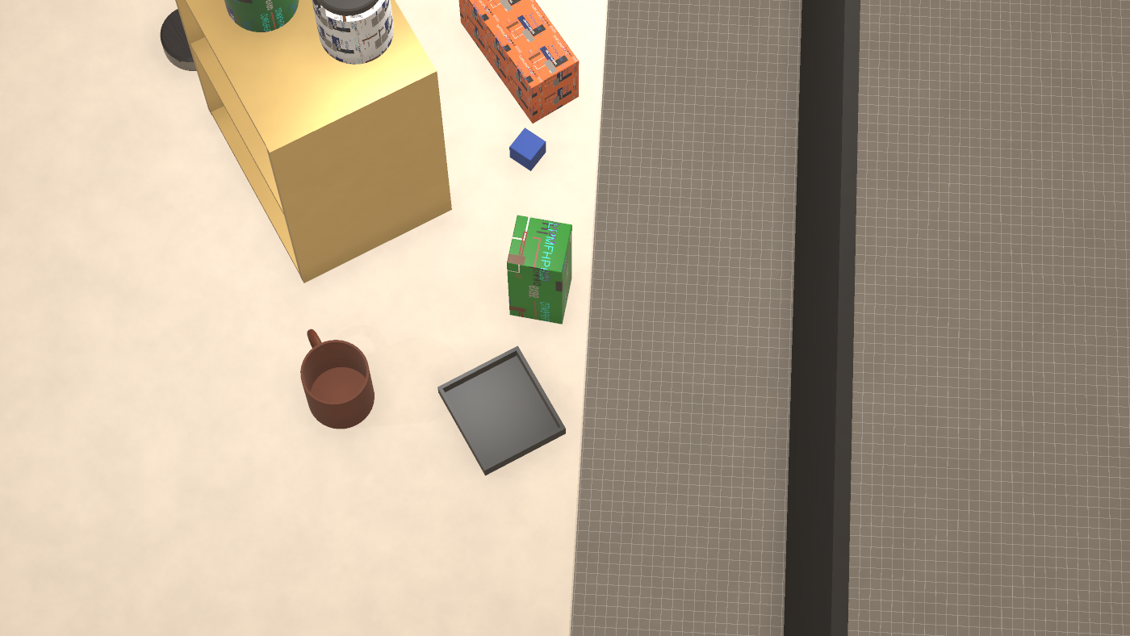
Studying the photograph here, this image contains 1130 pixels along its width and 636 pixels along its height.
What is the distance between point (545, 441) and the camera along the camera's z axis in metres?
3.236

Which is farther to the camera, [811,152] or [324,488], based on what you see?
[811,152]

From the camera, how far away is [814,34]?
3880 mm

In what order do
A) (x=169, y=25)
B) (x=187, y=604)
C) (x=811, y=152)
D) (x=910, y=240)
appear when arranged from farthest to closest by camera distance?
(x=910, y=240) > (x=811, y=152) > (x=169, y=25) > (x=187, y=604)

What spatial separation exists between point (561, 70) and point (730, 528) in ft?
2.948

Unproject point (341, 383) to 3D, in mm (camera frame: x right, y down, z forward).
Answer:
(-286, 84, 3271)

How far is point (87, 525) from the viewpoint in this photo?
126.35 inches

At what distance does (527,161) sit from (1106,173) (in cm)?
117.8

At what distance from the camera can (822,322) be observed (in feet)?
11.185

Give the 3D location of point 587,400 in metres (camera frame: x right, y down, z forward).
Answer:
(0.034, 0.128, 3.963)

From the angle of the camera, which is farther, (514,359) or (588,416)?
(588,416)

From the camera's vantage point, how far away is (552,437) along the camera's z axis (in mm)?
3234

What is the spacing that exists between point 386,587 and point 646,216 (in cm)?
108.0

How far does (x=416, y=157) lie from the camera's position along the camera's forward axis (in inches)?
124.45

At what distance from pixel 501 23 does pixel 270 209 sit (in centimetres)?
38.7

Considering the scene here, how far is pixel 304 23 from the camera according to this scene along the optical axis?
300.2 centimetres

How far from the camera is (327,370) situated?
10.753ft
